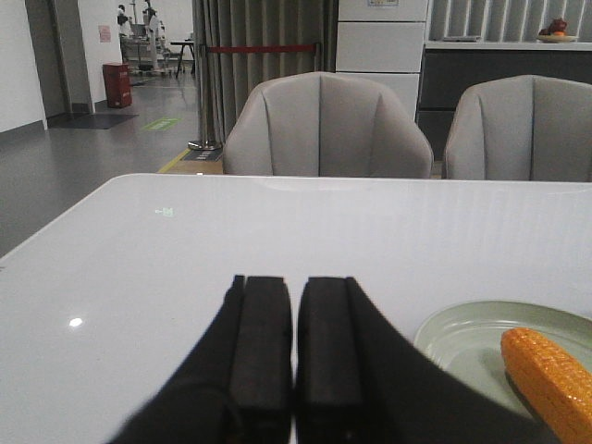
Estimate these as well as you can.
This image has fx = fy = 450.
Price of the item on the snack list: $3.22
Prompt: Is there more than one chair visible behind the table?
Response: Yes, there are two.

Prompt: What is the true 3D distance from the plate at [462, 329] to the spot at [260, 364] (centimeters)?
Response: Around 37.2 cm

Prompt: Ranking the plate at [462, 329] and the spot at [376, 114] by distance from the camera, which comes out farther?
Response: The spot at [376, 114]

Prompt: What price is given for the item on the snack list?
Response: $3.22

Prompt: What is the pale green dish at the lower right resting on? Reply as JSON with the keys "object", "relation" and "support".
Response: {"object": "pale green dish", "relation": "on", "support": "white table"}

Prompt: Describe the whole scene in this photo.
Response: A black gripper reaches over a white tabletop, with a pale green plate holding an orange-yellow item at the lower right. Two upholstered, light grey-beige chairs stand on the far side of the table. Behind them are a curtain, white and dark cabinets, and a grey-floored room with equipment in the distance.

